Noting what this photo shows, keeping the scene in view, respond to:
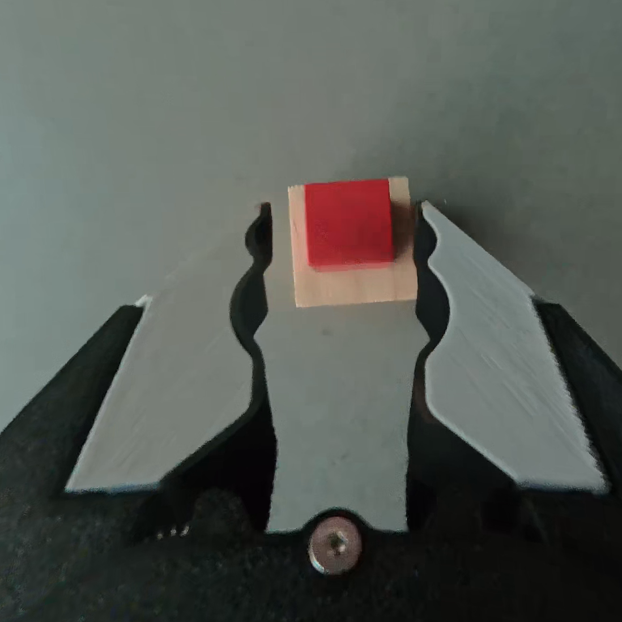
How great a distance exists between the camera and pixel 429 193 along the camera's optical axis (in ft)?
0.753

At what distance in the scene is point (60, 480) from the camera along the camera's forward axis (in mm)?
69

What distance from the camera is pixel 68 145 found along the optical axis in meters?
0.248

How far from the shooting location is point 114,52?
0.243m

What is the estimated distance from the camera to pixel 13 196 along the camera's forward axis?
25.1 cm

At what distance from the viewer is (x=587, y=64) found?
0.218 metres

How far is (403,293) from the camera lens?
184 millimetres

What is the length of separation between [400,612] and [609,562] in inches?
1.06

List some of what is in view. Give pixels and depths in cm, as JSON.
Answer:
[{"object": "red cube", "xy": [349, 224], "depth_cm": 15.6}, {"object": "wooden cube", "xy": [354, 286], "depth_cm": 18.5}]

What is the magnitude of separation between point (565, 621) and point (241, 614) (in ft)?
0.108

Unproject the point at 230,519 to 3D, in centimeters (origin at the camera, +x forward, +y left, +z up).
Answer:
(6.2, 0.9, -2.5)

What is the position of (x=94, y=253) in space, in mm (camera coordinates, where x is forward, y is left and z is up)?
(248, 111, 34)

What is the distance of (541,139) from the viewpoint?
0.222 metres
